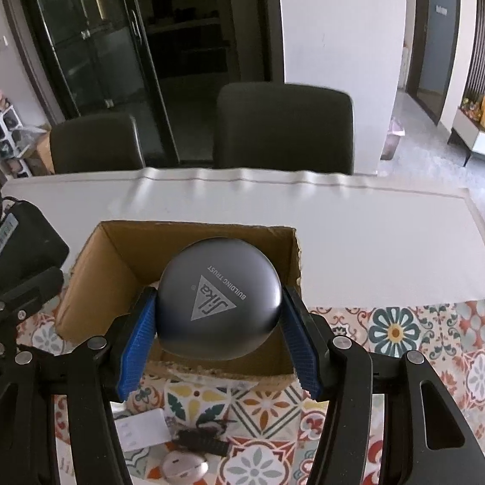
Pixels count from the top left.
the cardboard box at (123, 257) depth from viewpoint: 34.8 cm.
the dark ball at (218, 307) depth from viewpoint: 10.0 cm.
the dark ball at (218, 307) real width: 5.1 cm.
